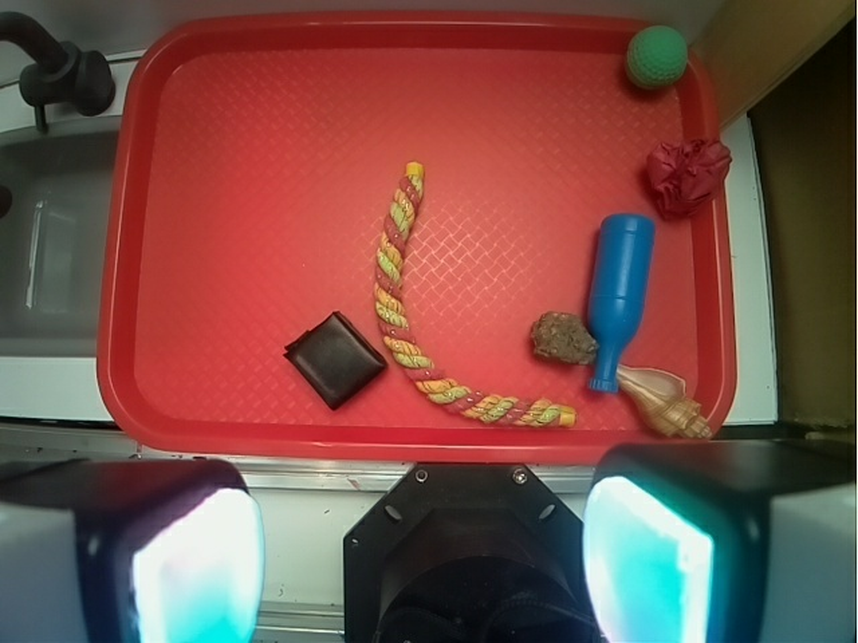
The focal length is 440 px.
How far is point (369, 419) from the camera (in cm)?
28.8
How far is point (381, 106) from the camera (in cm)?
30.9
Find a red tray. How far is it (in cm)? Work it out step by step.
Pixel: (272, 127)
Edge pixels: (109, 231), (727, 242)
Size in pixels = √((727 - 109)² + (242 - 231)²) = 618 px
Physical size ≈ 41.7 cm
Distance = focal length × physical size / size in pixels = 440 × 41.7 / 618 = 29.7 cm
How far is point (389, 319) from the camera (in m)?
0.285
